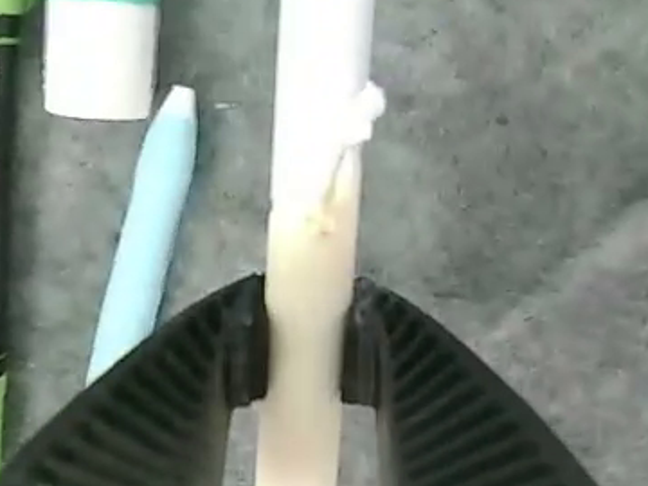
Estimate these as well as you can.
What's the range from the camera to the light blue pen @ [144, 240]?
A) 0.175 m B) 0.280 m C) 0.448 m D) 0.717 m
A)

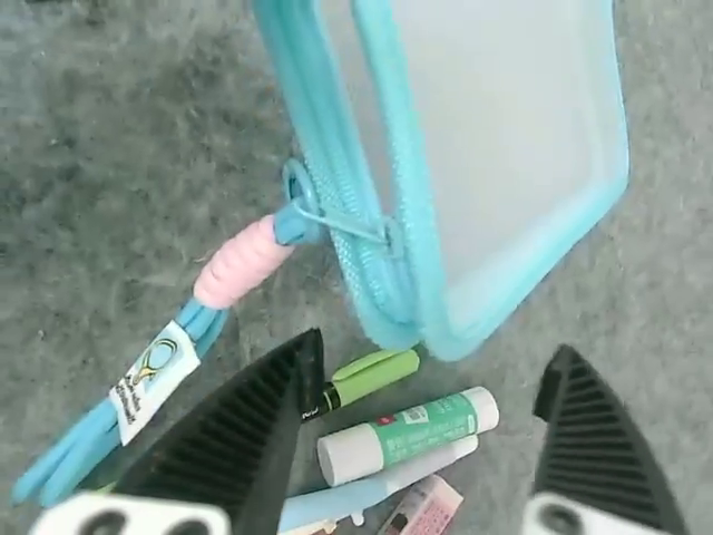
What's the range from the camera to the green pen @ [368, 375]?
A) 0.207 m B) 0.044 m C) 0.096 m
A)

